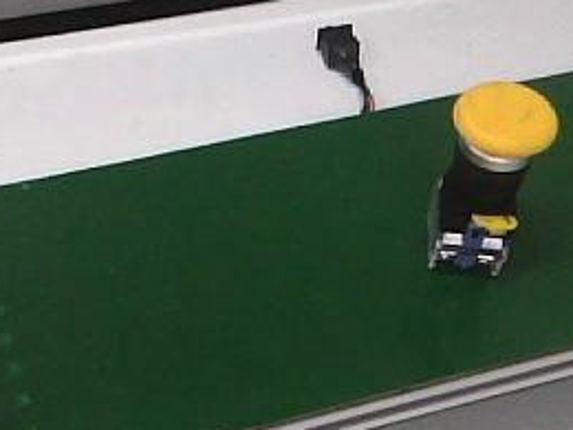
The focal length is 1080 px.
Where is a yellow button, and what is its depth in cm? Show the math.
Position in the image: (507, 120)
Opposite edges: (452, 120), (556, 120)
Span in pixels = 556 - 452 = 104 px
Physical span ≈ 3.6 cm
Depth = focal length · physical span / span in pixels = 1080 · 3.6 / 104 = 37.4 cm
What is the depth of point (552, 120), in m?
0.390
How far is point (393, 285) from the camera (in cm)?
43.6
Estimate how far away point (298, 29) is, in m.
0.644
